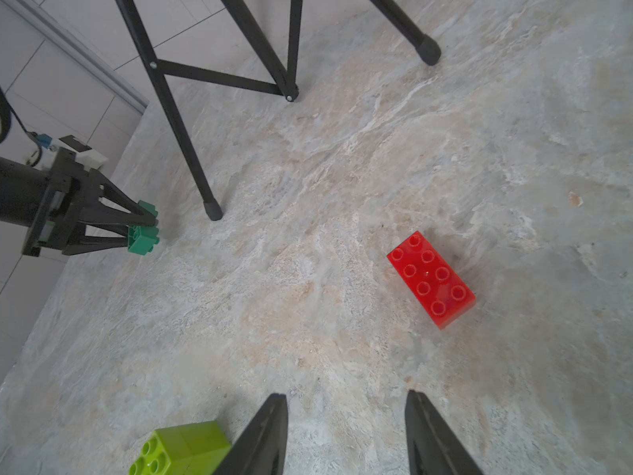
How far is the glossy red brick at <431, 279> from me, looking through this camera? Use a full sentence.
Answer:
The range from the camera to the glossy red brick at <431, 279> is 7.5 in.
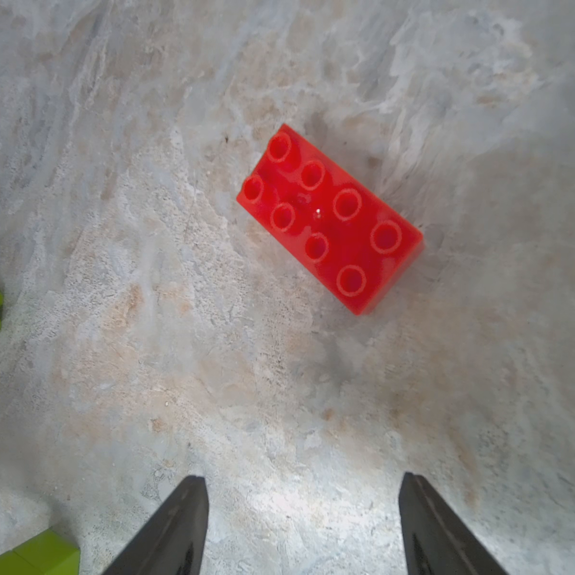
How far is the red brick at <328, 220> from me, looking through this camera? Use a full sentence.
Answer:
The range from the camera to the red brick at <328, 220> is 4.3 in.
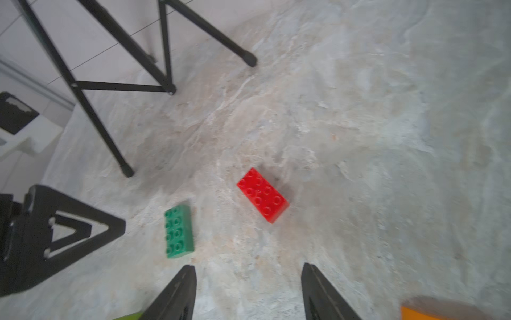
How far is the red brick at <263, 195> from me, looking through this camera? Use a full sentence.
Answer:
The range from the camera to the red brick at <263, 195> is 8.6 in.
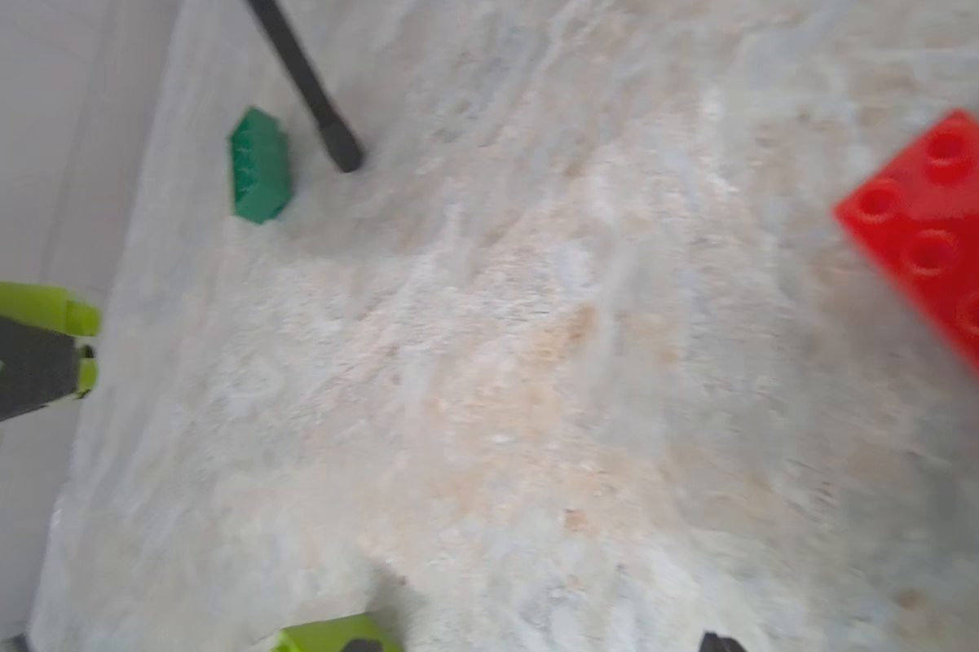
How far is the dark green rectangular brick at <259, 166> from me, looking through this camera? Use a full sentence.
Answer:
The range from the camera to the dark green rectangular brick at <259, 166> is 13.1 in.
